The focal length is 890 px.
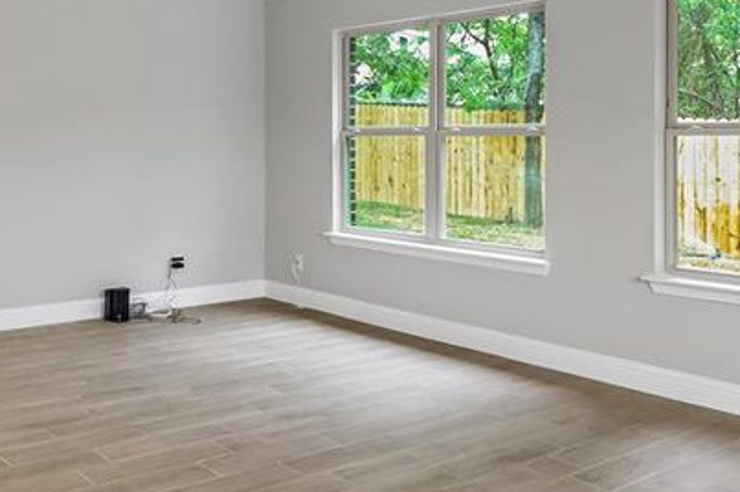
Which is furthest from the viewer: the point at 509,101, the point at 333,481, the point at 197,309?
the point at 197,309

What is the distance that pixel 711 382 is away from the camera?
474 centimetres

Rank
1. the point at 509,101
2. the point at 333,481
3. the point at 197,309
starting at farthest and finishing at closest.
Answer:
the point at 197,309 > the point at 509,101 > the point at 333,481

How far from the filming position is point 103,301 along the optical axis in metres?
6.41

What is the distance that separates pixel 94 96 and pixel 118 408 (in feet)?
9.11

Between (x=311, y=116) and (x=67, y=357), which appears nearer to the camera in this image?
(x=67, y=357)

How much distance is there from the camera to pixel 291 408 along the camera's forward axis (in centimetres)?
452

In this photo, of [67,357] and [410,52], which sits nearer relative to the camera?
[67,357]

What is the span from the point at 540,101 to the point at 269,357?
2.27m

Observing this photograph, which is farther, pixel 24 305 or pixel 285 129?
pixel 285 129

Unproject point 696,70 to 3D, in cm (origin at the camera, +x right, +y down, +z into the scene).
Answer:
(168, -93, 481)

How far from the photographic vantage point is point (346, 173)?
686cm

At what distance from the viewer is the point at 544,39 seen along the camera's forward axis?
17.6ft

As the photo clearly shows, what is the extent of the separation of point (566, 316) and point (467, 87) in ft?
5.45

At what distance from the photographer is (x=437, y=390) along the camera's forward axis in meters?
4.93

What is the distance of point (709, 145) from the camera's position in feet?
15.8

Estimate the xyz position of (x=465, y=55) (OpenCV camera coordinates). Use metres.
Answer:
(0.63, -1.28, 5.99)

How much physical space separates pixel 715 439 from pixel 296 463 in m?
1.89

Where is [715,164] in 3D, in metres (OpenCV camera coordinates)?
(1.75, -0.44, 4.82)

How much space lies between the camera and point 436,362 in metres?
5.52

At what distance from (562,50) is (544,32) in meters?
0.21

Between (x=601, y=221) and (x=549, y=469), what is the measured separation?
69.6 inches

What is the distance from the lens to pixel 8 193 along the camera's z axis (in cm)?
590
